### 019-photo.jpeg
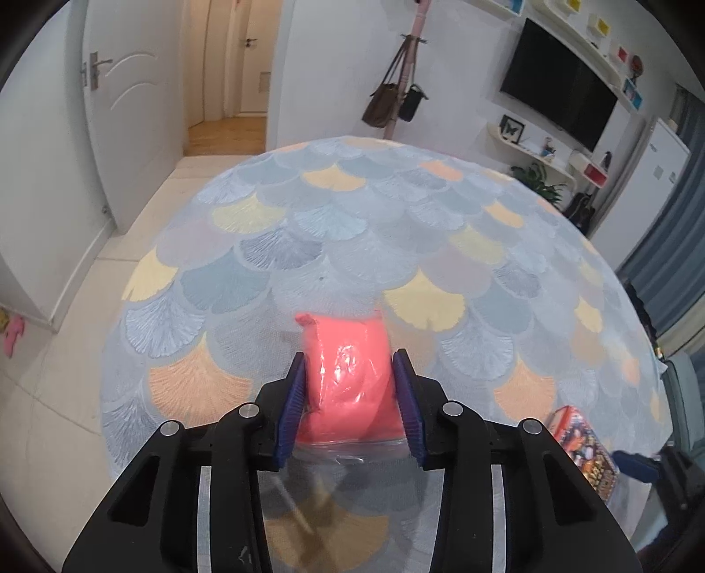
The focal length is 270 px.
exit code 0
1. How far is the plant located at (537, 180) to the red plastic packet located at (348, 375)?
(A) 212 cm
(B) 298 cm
(A)
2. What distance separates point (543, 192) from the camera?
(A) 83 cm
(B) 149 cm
(B)
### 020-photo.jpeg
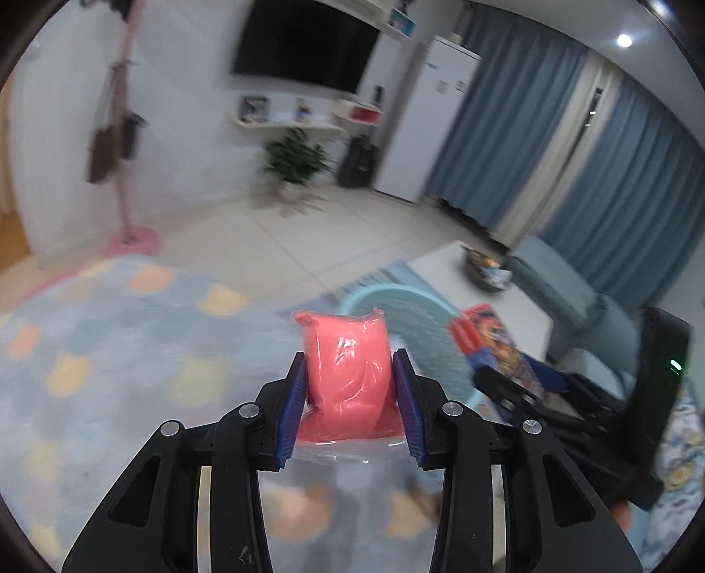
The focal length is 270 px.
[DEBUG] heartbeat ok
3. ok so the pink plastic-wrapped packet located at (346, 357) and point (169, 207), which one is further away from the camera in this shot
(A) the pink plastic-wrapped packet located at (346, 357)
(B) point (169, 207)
(B)
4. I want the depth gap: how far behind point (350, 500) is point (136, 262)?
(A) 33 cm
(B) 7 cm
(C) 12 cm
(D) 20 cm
(B)
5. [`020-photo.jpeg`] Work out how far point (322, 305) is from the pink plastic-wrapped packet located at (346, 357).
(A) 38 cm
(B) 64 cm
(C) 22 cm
(B)
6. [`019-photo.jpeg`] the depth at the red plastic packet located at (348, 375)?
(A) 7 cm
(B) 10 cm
(B)
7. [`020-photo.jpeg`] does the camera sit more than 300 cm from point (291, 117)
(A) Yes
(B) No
(B)
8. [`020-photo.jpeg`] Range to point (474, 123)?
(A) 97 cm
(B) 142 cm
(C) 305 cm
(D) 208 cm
(D)
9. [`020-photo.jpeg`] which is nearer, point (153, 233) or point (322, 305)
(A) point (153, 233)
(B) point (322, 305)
(B)
